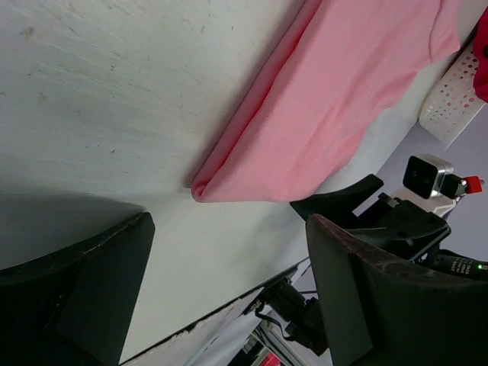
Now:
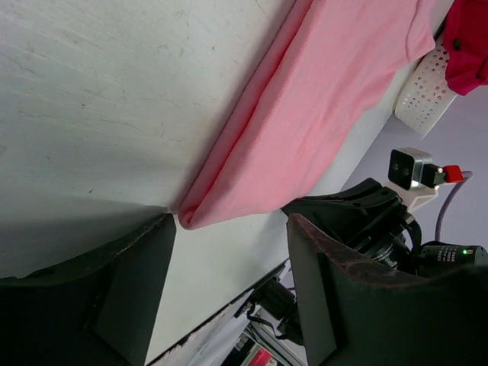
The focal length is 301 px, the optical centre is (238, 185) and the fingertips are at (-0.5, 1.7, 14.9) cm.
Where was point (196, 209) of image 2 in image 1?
[208, 183]
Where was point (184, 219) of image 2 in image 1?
[196, 191]
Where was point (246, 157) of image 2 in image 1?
[259, 133]
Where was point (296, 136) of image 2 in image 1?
[310, 123]
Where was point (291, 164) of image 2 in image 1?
[304, 153]
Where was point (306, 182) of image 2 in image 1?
[320, 176]
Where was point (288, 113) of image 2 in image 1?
[302, 96]
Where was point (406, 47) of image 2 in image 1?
[429, 46]
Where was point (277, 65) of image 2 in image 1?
[294, 47]
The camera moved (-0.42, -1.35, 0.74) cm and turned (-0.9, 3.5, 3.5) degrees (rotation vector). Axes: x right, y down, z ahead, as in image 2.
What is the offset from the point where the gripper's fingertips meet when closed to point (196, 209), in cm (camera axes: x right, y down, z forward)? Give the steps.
In image 1: (208, 183)
Lens distortion: small
With the camera's turn undone = (208, 183) rotated by (0.9, -3.5, -3.5) degrees = (189, 181)
Shift in y = 181 - 209 = -28 px
Pixels from centre = 181 - 185 = -4 px
Depth = (focal length * move down - pixels from centre * move ahead) / shift = (301 * (-1.35) - (-4) * 0.74) / (-28) = (-406.35 - (-2.96)) / (-28) = -403.39 / (-28) = 14.4 cm
Right of the camera = (x - centre x) * depth / focal length = (196 - 238) * 14.4 / 301 = -2.0 cm
Down from the camera = (y - centre y) * depth / focal length = (209 - 185) * 14.4 / 301 = 1.1 cm
Offset = (right, down, depth) - fingertips = (-2.0, 1.1, 14.4) - (-0.5, 1.7, 14.9) = (-1.5, -0.6, -0.5) cm
Between the fingers? yes
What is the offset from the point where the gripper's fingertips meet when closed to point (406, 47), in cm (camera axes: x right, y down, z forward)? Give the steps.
In image 1: (429, 46)
Lens distortion: small
With the camera's turn undone = (429, 46) rotated by (0.9, -3.5, -3.5) degrees = (397, 35)
Shift in y = 35 - 47 = -12 px
Pixels from centre = 35 - 185 = -150 px
Depth = (focal length * move down - pixels from centre * move ahead) / shift = (301 * (-1.35) - (-150) * 0.74) / (-12) = (-406.35 - (-111)) / (-12) = -295.35 / (-12) = 24.6 cm
Right of the camera: about 14.0 cm
Down from the camera: about -11.5 cm
Offset = (right, down, depth) - fingertips = (14.0, -11.5, 24.6) - (-0.5, 1.7, 14.9) = (14.5, -13.2, 9.7) cm
Between the fingers? no
